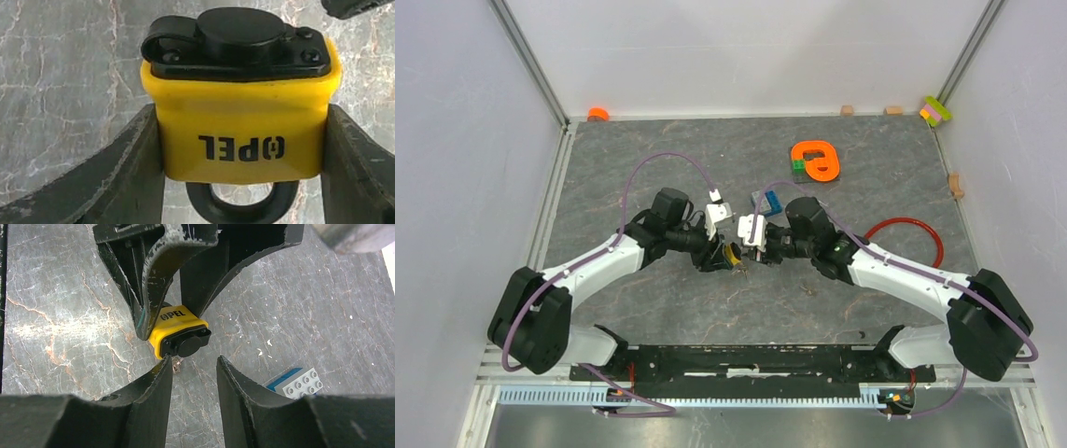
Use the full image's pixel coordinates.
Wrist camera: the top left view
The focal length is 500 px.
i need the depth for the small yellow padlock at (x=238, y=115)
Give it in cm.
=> Maybe 12 centimeters.
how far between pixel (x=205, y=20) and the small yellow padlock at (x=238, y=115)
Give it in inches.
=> Straight line: 1 inch.
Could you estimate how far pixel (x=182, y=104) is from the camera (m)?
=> Approximately 0.12 meters.
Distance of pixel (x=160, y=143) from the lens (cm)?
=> Looks like 13 centimeters.
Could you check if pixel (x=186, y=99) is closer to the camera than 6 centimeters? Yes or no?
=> No
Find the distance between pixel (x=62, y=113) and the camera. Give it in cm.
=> Estimated at 23 centimeters.
